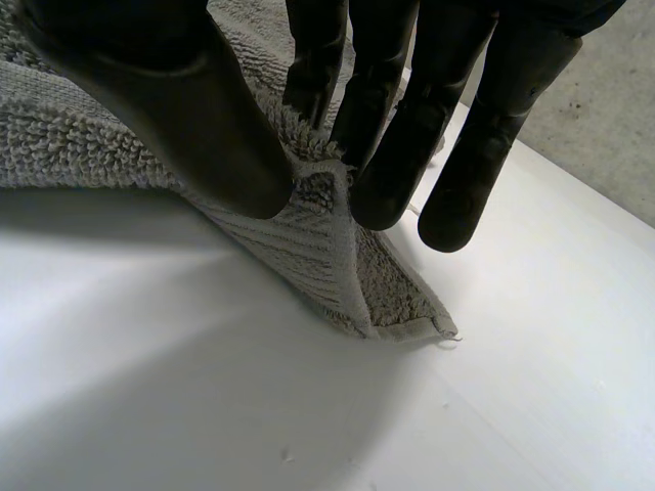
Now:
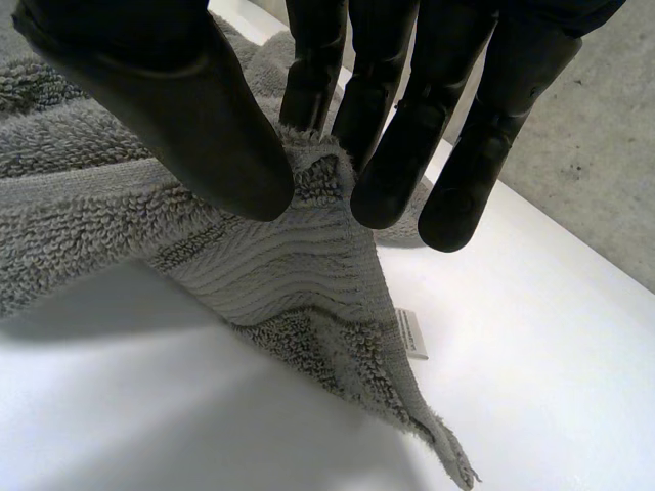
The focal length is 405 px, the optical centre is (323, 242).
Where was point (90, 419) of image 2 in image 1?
[72, 316]
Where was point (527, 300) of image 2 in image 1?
[535, 227]
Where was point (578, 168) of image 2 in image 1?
[577, 106]
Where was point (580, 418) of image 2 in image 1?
[600, 331]
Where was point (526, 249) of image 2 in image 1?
[529, 184]
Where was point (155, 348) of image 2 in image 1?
[143, 251]
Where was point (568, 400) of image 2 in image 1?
[586, 315]
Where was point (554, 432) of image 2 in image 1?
[575, 342]
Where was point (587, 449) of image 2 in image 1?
[610, 358]
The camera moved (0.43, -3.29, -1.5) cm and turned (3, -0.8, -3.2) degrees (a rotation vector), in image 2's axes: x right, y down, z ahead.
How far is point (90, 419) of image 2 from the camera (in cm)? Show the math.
Match in image 1: (72, 316)
Lens distortion: small
With the camera's turn undone = (72, 316) rotated by (-3, 0.8, 3.2) degrees = (73, 323)
Shift in y = 323 − 419 = -96 px
Pixels from centre = 323 − 242 = 81 px
Depth = (focal length × move down − pixels from centre × move ahead) ÷ shift = (405 × (-3.29) − 81 × (-1.5)) ÷ (-96) = (-1332.45 − (-121.5)) ÷ (-96) = -1210.95 ÷ (-96) = 12.6 cm
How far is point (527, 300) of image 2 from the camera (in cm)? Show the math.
Match in image 1: (535, 227)
Lens distortion: small
With the camera's turn undone = (535, 227) rotated by (-3, 0.8, 3.2) degrees = (542, 260)
Shift in y = 260 − 300 = -40 px
Pixels from centre = 260 − 242 = 18 px
Depth = (focal length × move down − pixels from centre × move ahead) ÷ shift = (405 × (-3.29) − 18 × (-1.5)) ÷ (-40) = (-1332.45 − (-27)) ÷ (-40) = -1305.45 ÷ (-40) = 32.6 cm
